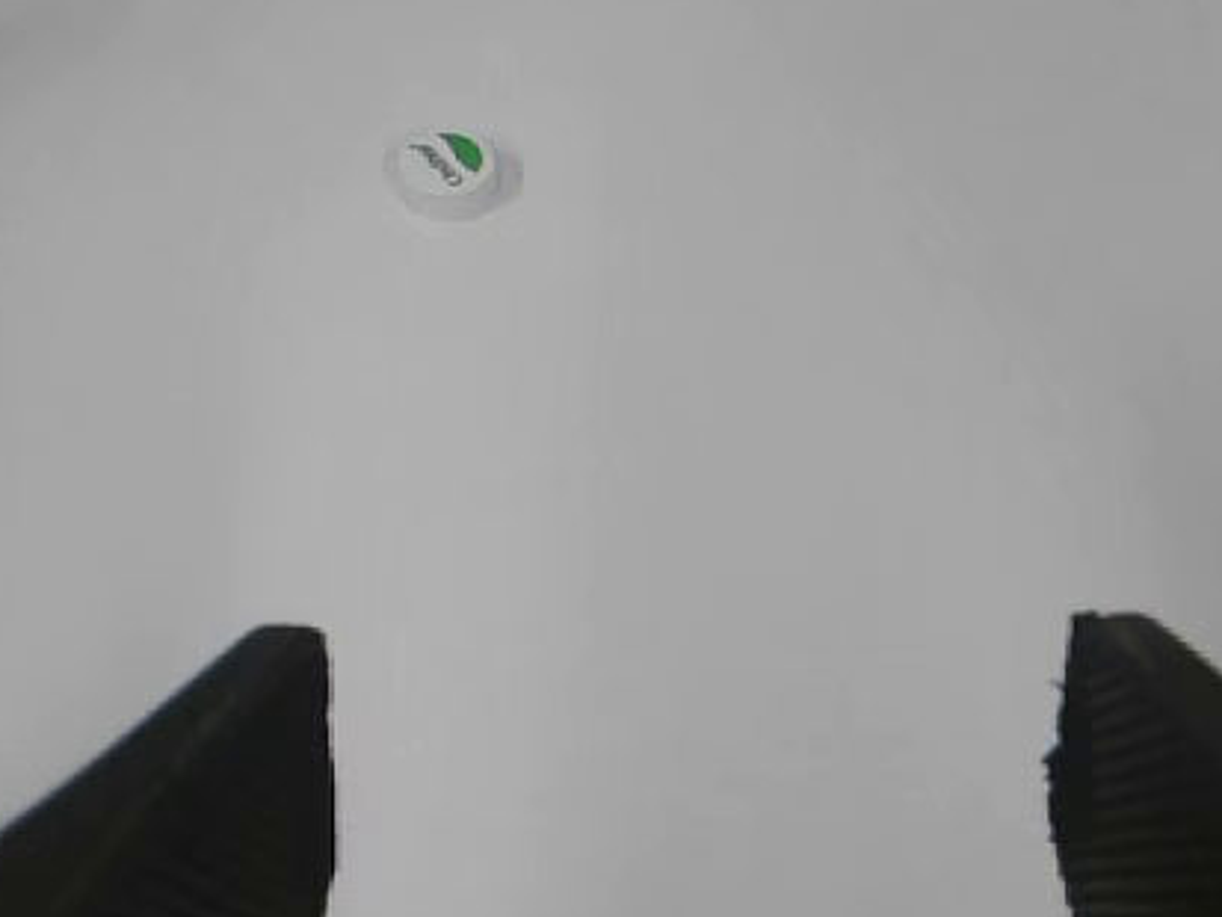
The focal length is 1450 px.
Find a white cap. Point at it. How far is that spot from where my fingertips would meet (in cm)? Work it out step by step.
Where the fingertips would meet: pixel (706, 730), depth ≈ 12.1 cm
White cap: pixel (448, 176), depth ≈ 45.8 cm
Forward = object depth − fingertip depth = 45.8 − 12.1 = 33.7 cm
Right of the fingertips ≈ -8.5 cm
Down from the fingertips ≈ -10.4 cm
Distance = √(forward² + right² + down²) = √(33.7² + (-8.5)² + (-10.4)²) = 36.3 cm
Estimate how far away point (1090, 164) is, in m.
0.506
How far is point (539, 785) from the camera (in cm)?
35.6
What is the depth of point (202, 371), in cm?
41.5
